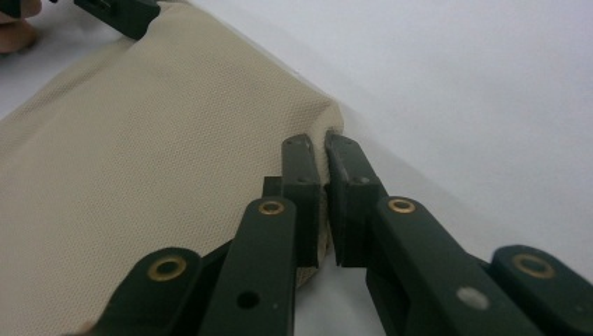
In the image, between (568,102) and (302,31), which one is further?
(302,31)

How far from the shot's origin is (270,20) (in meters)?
0.18

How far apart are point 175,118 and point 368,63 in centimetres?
9.5

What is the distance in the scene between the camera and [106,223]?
0.404ft

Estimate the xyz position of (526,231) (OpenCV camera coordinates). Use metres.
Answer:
(0.074, 0.020, 0.097)

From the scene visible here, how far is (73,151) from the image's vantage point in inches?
6.08

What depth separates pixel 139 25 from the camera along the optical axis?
182mm

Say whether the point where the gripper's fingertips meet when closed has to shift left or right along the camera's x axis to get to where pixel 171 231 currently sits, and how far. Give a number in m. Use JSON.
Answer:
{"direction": "left", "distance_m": 0.055}

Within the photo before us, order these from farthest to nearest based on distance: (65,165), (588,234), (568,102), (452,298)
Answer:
(65,165) → (568,102) → (588,234) → (452,298)

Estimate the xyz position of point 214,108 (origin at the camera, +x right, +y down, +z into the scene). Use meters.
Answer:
(-0.036, -0.027, 0.135)

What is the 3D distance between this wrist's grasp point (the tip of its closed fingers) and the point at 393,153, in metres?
0.04

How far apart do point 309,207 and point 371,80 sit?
0.279 feet

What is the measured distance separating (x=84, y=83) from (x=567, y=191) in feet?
0.77

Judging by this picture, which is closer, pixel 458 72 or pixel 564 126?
pixel 564 126

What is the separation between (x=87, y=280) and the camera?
0.362ft

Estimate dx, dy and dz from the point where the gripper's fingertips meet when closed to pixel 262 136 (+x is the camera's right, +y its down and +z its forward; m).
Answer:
(-0.022, -0.021, 0.010)

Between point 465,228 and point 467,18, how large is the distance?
103 mm

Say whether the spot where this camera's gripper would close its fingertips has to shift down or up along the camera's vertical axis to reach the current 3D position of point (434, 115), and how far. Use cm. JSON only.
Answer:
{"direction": "up", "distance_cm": 3.0}

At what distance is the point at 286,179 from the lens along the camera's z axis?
8.1 cm

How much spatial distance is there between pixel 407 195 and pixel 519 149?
0.04 meters

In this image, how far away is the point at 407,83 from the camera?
0.442ft

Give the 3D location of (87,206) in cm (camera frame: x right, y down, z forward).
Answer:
(-9.1, 1.6, 13.2)

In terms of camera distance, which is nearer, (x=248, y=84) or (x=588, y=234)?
(x=588, y=234)

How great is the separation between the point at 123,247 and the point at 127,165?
0.04 metres

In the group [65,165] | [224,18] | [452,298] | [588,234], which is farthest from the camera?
[224,18]

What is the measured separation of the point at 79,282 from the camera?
0.364 ft

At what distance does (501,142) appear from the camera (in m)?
0.11
